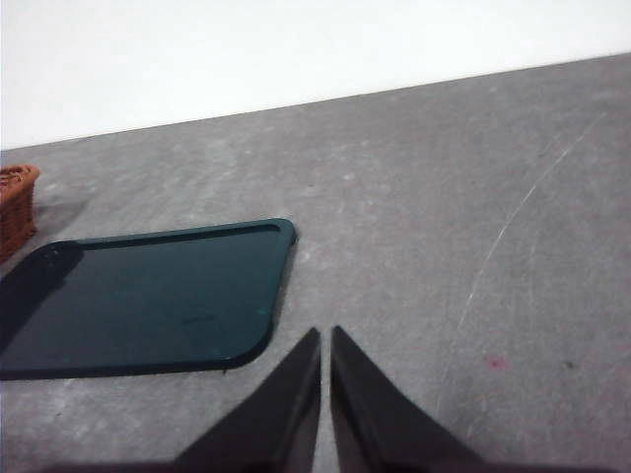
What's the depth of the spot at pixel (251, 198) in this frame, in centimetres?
46.3 cm
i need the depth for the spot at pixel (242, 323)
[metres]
0.301 m
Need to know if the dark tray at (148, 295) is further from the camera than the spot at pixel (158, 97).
no
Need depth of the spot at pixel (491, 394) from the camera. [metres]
0.229 m
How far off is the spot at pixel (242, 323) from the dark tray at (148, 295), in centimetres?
9.7 cm
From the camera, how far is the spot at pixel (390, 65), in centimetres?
64.6 cm
